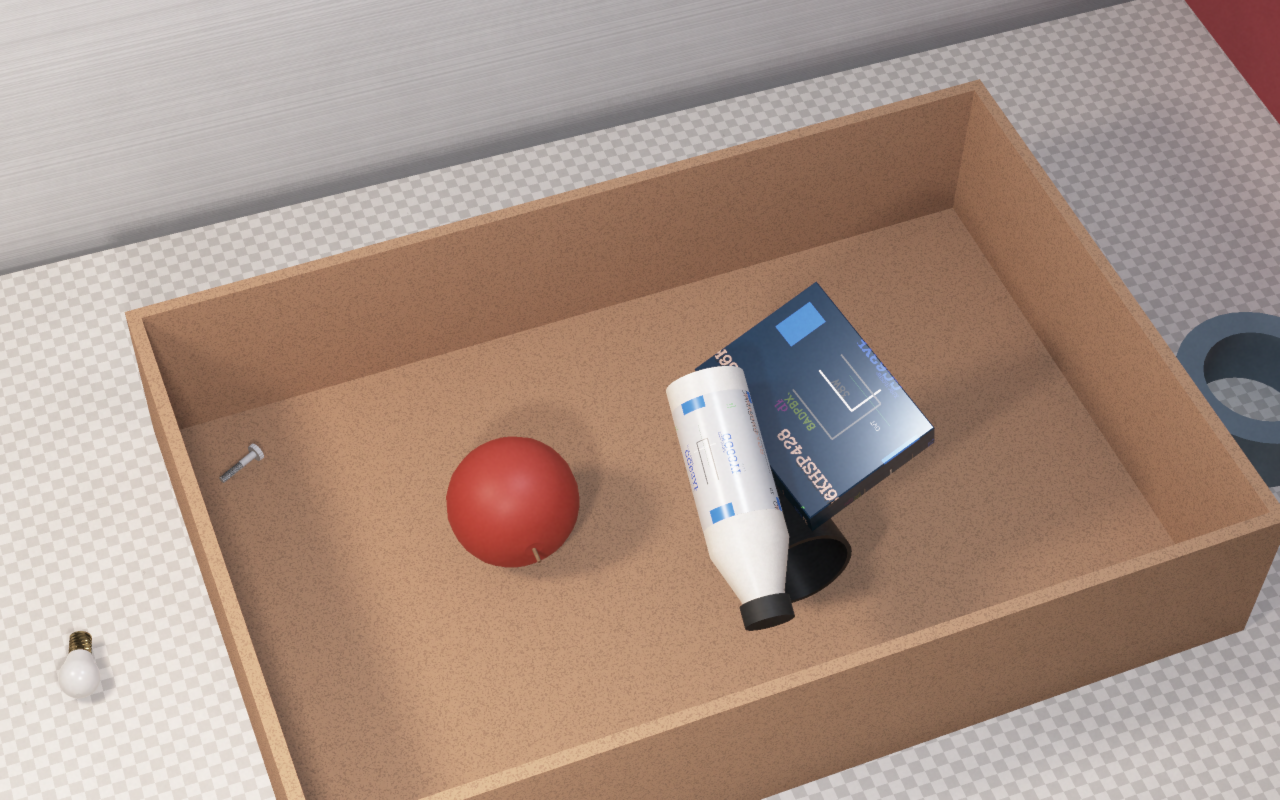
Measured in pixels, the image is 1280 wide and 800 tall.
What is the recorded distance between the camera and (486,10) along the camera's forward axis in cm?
156.7

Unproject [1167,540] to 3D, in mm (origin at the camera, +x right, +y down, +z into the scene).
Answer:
(342, 91, 1447)

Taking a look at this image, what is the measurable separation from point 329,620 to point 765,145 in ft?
1.405

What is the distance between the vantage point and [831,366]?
1359 millimetres

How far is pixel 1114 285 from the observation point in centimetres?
142.8

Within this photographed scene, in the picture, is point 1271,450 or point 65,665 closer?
point 65,665

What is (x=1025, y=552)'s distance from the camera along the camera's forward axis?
1439mm

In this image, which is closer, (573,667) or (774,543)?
(774,543)

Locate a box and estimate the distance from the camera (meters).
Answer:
(824, 405), 1.353 meters

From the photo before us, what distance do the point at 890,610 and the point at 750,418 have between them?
7.02 inches

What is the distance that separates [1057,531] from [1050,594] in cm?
17.7

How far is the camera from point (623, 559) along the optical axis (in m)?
1.430

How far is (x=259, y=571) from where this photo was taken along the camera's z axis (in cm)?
141.9

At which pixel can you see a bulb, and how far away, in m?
(79, 667), 1.347 m

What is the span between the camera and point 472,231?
1.452 m

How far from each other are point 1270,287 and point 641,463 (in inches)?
18.79

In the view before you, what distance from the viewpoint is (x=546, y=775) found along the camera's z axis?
1205 mm

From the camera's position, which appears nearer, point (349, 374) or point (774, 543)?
point (774, 543)

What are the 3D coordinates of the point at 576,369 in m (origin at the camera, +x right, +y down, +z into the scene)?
(-0.043, -0.021, 1.528)
